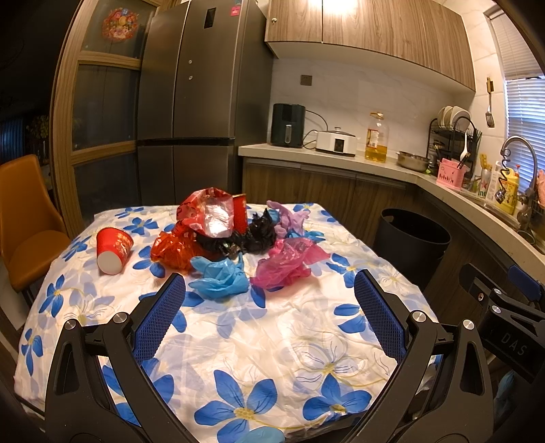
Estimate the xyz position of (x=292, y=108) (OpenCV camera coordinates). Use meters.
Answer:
(0.145, -0.713, 1.234)

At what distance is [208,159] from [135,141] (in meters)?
0.64

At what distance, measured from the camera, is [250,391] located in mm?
170

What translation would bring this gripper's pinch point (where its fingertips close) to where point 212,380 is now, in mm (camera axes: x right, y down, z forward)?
(-65, 149, 42)

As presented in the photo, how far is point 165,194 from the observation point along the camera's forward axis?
116.7 cm

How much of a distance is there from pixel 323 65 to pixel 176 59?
106.2 cm

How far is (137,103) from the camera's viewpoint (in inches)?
40.44

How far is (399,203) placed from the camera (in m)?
0.98

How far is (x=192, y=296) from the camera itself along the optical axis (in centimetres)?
28.2

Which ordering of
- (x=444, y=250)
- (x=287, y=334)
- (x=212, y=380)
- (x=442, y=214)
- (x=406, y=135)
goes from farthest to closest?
(x=406, y=135), (x=442, y=214), (x=444, y=250), (x=287, y=334), (x=212, y=380)

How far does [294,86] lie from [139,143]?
3.918 feet

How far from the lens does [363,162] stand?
97.0 cm

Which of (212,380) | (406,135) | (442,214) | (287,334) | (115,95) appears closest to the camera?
(212,380)

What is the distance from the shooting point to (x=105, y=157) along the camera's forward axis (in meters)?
0.93

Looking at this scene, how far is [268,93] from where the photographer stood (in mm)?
1370

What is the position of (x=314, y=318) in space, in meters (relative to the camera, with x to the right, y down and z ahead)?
(0.067, 0.153, 0.281)

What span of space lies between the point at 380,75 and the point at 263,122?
101.8 centimetres

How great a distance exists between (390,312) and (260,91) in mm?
1428

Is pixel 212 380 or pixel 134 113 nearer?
pixel 212 380

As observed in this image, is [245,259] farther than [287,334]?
Yes

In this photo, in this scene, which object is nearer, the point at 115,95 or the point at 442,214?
the point at 442,214

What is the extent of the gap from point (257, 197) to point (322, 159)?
1.372 feet

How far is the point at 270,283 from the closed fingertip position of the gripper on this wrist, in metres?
0.19

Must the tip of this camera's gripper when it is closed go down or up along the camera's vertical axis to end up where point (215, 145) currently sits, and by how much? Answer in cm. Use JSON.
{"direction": "up", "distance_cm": 39.5}

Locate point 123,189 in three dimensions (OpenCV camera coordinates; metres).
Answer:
(-1.006, -0.191, 1.155)

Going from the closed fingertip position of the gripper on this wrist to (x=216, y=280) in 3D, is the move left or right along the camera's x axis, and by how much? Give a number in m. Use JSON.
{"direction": "left", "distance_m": 0.077}

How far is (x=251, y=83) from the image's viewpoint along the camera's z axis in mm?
1030
